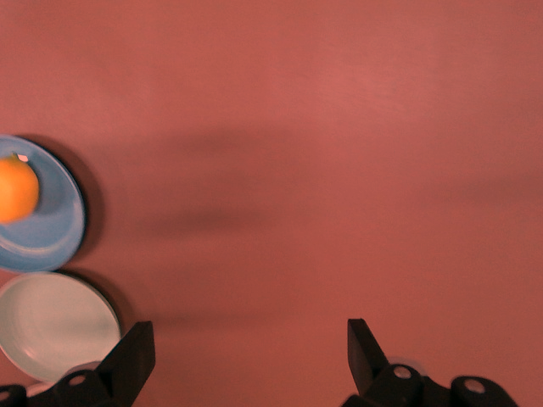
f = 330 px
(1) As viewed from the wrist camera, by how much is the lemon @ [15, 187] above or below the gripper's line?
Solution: Roughly 0.053 m up.
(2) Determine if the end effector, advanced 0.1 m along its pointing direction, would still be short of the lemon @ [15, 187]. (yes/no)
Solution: Yes
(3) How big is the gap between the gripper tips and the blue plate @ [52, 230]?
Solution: The fingertips are 0.416 m from the blue plate @ [52, 230].
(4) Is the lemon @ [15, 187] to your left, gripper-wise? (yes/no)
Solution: Yes
